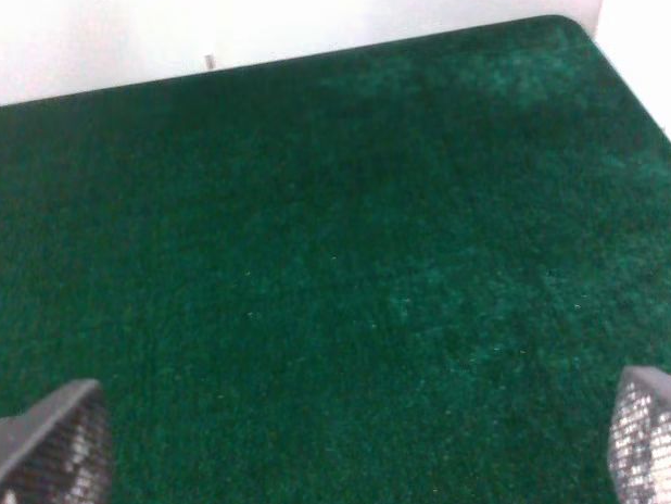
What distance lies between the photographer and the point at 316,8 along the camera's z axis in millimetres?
637

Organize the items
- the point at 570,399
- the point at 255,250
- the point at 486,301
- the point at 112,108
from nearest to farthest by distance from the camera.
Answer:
the point at 570,399, the point at 486,301, the point at 255,250, the point at 112,108

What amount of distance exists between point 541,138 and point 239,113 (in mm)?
267

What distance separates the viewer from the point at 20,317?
0.475m

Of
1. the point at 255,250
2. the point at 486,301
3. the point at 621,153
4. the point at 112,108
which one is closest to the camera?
the point at 486,301

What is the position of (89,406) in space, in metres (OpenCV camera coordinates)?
(-0.037, 0.023, 0.100)

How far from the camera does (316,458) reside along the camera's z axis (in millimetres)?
392

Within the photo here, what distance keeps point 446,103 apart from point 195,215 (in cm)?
24.5

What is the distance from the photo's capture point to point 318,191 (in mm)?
535

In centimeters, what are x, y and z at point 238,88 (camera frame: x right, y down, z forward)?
(-9.2, -15.5, 63.0)

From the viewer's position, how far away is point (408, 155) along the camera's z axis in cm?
55.4

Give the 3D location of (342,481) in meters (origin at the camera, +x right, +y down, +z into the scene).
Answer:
(0.004, 0.132, 0.382)

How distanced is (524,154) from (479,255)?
0.116 meters

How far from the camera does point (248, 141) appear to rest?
1.902ft

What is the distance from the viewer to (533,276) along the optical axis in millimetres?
465

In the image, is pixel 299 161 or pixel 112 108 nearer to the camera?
pixel 299 161

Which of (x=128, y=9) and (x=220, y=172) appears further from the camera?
(x=128, y=9)

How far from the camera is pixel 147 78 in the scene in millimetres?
660

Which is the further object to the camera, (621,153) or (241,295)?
(621,153)

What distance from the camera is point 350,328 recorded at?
448 mm

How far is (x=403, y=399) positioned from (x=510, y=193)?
7.77 inches

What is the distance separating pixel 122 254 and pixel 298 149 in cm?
17.0

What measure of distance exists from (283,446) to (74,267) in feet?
0.724
